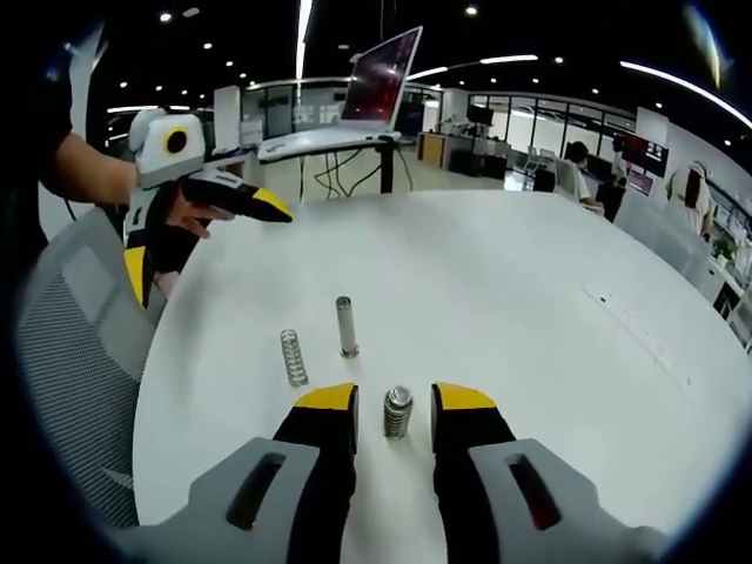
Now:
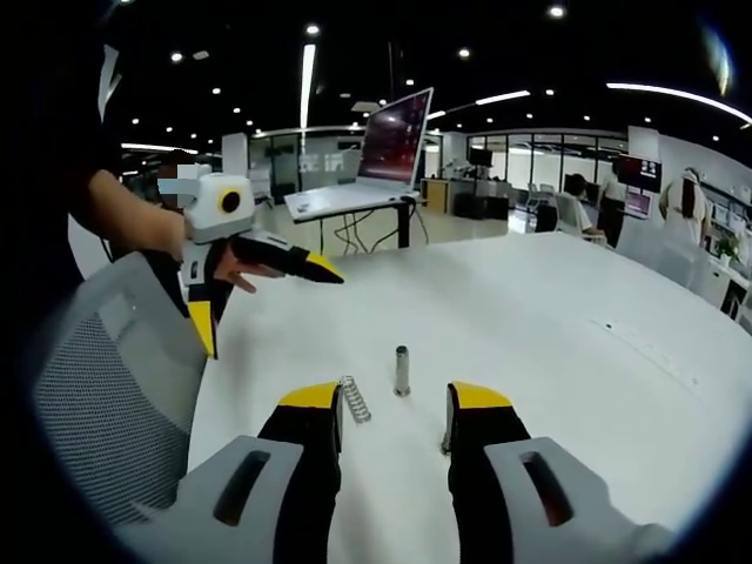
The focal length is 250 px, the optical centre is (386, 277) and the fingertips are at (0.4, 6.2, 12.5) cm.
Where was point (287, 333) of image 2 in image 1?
[245, 281]
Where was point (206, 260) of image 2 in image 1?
[150, 205]
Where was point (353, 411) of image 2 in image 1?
[289, 372]
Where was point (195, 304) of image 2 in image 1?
[131, 251]
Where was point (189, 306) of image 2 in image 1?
[126, 253]
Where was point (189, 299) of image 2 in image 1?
[128, 246]
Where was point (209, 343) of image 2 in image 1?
[139, 290]
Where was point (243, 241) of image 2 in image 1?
[193, 182]
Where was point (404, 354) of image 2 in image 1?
[347, 306]
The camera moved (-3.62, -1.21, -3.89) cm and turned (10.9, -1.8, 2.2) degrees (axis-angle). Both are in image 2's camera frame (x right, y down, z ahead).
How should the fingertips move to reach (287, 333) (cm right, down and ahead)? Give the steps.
Same point in image 1: (245, 281)
Lens distortion: too large to triangulate
Depth ~ 32.3 cm
Right of the camera ~ -13.8 cm
Down from the camera ~ 7.8 cm
From the fingertips = (right, down, depth) - fingertips = (-13.8, 7.8, 32.3) - (0.4, 6.2, 12.5) = (-14.2, 1.6, 19.8) cm
If I closed now, would that point be between the fingertips? no
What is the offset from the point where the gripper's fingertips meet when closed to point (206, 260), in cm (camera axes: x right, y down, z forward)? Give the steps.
Same point in image 1: (150, 205)
Lens distortion: too large to triangulate
Depth ~ 19.7 cm
Right of the camera ~ -17.6 cm
Down from the camera ~ -1.6 cm
From the fingertips = (right, down, depth) - fingertips = (-17.6, -1.6, 19.7) - (0.4, 6.2, 12.5) = (-18.0, -7.8, 7.2) cm
If I closed now, would that point be between the fingertips? no
